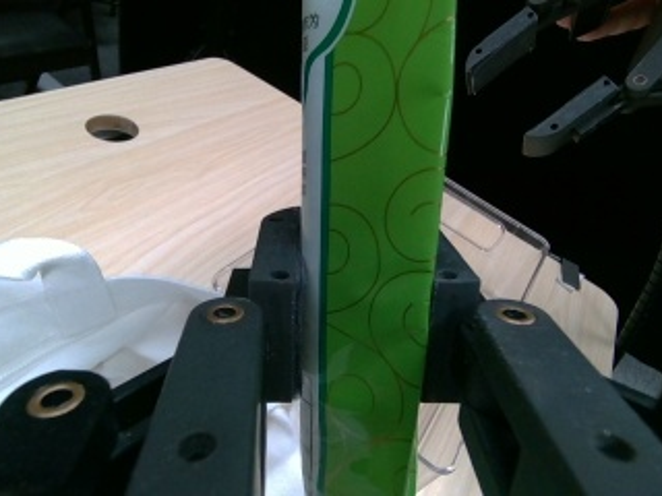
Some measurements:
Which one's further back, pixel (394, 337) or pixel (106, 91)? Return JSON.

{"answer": "pixel (106, 91)"}

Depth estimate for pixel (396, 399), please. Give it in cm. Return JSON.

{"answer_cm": 8.3}

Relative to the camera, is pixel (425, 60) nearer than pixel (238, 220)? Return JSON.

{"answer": true}

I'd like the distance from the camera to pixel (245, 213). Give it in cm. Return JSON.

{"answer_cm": 41.1}

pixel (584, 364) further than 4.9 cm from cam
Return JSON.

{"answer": true}

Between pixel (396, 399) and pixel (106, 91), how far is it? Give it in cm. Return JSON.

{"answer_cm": 51.3}

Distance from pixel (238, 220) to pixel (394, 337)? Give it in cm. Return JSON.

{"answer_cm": 33.9}

